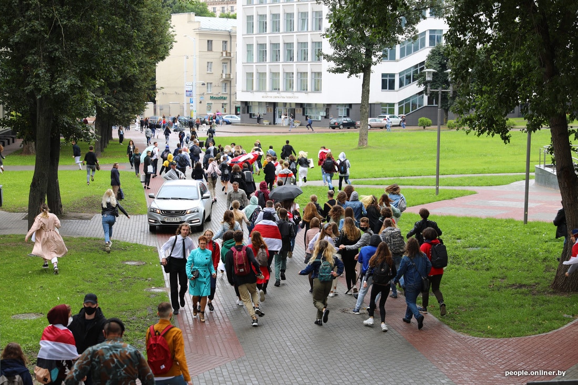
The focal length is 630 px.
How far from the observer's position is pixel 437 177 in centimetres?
2597

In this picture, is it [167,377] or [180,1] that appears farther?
[180,1]

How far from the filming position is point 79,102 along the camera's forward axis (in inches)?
719

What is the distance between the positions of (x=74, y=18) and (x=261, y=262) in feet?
31.3

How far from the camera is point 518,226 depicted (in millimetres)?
19422

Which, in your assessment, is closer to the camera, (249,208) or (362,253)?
(362,253)

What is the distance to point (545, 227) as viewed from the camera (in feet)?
62.5

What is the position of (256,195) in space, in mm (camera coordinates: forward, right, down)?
(17625, -901, 73)

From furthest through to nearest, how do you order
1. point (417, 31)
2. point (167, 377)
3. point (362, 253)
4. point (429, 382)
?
point (417, 31) → point (362, 253) → point (429, 382) → point (167, 377)

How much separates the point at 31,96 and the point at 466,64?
14.1m

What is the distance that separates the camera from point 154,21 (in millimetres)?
45406

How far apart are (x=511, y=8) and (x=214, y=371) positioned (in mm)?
8908

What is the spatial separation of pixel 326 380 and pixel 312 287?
379cm

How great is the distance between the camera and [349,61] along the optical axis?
46.7 m

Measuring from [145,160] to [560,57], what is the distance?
20.9 meters

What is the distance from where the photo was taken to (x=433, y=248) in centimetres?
1154

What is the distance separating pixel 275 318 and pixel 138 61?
31830mm

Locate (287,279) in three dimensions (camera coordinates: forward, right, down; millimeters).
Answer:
(14477, -30, 1986)

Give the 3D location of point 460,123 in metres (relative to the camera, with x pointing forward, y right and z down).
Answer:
(14.58, 3.95, -1.59)

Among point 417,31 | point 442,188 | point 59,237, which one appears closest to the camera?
point 59,237

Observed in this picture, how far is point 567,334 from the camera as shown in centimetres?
1034

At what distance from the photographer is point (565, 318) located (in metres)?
11.1

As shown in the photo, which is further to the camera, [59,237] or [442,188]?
[442,188]
